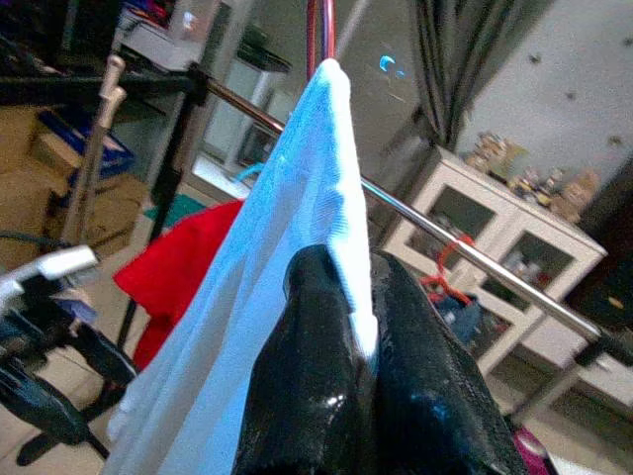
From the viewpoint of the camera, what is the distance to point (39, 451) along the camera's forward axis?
0.904 metres

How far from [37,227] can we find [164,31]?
2.367 ft

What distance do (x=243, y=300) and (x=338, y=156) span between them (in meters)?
0.071

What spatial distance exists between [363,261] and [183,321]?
14.1 cm

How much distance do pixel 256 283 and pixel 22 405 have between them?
11.15 inches

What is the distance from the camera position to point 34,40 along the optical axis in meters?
0.956

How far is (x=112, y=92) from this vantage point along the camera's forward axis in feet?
3.198

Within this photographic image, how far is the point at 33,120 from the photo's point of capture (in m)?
1.000

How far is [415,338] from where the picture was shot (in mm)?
62

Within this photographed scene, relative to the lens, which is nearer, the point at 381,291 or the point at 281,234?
the point at 381,291

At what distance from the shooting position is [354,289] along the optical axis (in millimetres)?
70

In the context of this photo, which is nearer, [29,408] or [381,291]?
[381,291]

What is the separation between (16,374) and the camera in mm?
307

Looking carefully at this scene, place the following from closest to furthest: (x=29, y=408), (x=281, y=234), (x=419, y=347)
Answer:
(x=419, y=347), (x=281, y=234), (x=29, y=408)

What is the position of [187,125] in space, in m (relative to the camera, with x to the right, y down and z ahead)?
(-0.253, -0.213, 0.807)

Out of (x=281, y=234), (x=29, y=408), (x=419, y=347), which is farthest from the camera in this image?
(x=29, y=408)

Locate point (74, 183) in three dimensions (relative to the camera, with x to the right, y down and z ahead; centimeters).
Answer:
(-66.0, -13.0, 110.8)

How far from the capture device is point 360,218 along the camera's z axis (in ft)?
0.263

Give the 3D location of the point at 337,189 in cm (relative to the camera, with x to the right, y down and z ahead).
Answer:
(0.5, -0.9, 8.5)

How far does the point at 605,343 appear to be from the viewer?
59.4 cm

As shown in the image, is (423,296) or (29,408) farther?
(29,408)

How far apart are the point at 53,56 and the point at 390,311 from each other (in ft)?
3.870

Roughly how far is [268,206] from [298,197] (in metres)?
0.024
